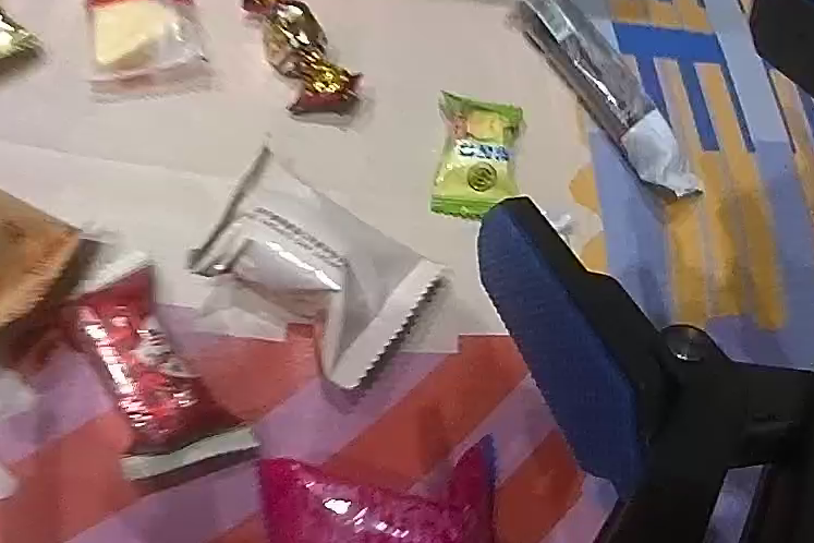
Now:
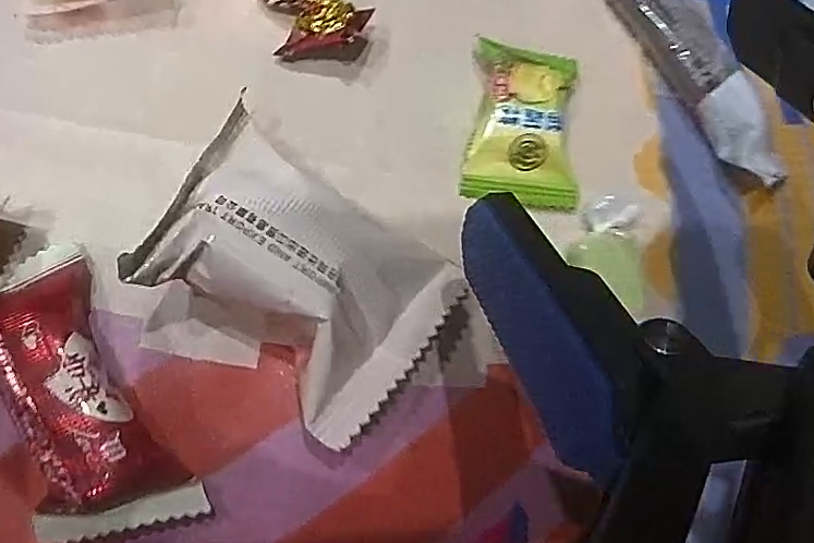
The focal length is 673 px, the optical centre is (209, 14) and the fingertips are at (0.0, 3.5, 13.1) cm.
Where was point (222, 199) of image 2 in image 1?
[260, 209]
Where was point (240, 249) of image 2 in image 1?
[275, 242]
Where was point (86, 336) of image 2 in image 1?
[157, 319]
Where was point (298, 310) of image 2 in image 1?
[318, 284]
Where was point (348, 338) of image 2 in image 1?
[354, 310]
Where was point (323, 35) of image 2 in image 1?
[324, 94]
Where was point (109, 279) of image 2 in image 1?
[171, 277]
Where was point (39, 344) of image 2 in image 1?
[124, 324]
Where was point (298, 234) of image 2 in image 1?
[316, 232]
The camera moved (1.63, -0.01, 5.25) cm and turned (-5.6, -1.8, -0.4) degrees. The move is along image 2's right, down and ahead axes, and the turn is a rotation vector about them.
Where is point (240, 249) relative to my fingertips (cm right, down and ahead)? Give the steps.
Match in image 1: (275, 242)
Lens distortion: small
With the camera's turn undone = (275, 242) rotated by (5.6, 1.8, 0.4) degrees = (293, 172)
Shift in y = 172 - 249 = -77 px
Pixels from centre = 172 - 14 = 158 px
Depth = (focal length * move down - pixels from centre * move ahead) / shift = (673 * (-0.01) - 158 * 5.25) / (-77) = (-6.73 - 829.5) / (-77) = -836.23 / (-77) = 10.9 cm
Right of the camera ≈ 0.5 cm
Down from the camera ≈ 4.0 cm
Offset = (right, down, depth) - fingertips = (0.5, 4.0, 10.9) - (0.0, 3.5, 13.1) = (0.5, 0.5, -2.2) cm
If I closed now, would that point be between the fingertips? yes
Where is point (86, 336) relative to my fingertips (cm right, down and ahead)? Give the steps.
Match in image 1: (157, 319)
Lens distortion: large, but it mostly cancels out here
With the camera's turn undone = (157, 319) rotated by (5.6, 1.8, 0.4) degrees = (178, 242)
Shift in y = 242 - 336 = -94 px
Pixels from centre = 242 - 14 = 228 px
Depth = (focal length * move down - pixels from centre * move ahead) / shift = (673 * (-0.01) - 228 * 5.25) / (-94) = (-6.73 - 1197) / (-94) = -1203.73 / (-94) = 12.8 cm
Right of the camera ≈ -2.6 cm
Down from the camera ≈ 6.7 cm
Offset = (right, down, depth) - fingertips = (-2.6, 6.7, 12.8) - (0.0, 3.5, 13.1) = (-2.6, 3.2, -0.3) cm
If I closed now, would that point be between the fingertips? no
